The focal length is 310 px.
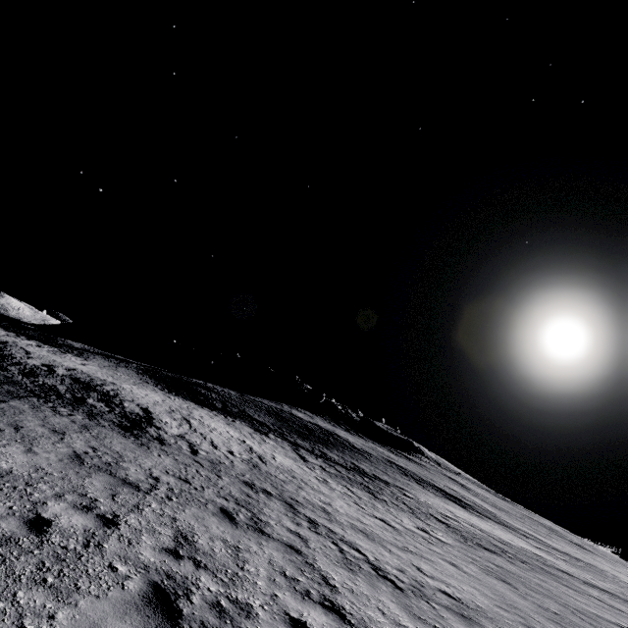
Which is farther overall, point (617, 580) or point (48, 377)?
point (617, 580)

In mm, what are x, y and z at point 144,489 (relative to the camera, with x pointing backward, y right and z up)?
(-7500, -4043, -4184)

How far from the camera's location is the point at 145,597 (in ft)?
12.9

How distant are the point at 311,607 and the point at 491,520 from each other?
3770cm

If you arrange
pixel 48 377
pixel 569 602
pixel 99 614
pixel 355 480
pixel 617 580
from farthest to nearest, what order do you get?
pixel 617 580 → pixel 355 480 → pixel 48 377 → pixel 569 602 → pixel 99 614

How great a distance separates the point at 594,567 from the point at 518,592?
98.6 feet

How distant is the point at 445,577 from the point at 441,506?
21.3m

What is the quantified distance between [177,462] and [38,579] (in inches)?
315

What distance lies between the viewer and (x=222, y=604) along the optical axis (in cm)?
432

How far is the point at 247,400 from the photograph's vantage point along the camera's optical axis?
147 ft

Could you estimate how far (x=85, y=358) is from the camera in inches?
1335

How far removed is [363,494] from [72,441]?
55.5 ft

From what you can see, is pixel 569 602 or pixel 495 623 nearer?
pixel 495 623

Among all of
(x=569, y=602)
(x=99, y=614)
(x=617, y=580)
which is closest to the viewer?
(x=99, y=614)

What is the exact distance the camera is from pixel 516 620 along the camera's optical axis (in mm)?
8086

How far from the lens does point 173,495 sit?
25.6 feet

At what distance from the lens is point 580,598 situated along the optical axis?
564 inches

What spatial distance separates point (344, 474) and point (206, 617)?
75.1 feet

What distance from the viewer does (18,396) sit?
1226 cm

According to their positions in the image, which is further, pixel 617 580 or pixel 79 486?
pixel 617 580

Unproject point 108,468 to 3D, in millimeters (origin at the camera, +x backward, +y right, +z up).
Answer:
(-8000, -5238, -3938)

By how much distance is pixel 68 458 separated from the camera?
767 centimetres

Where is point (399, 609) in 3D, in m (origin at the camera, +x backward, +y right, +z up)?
(-6.19, 1.69, -5.83)
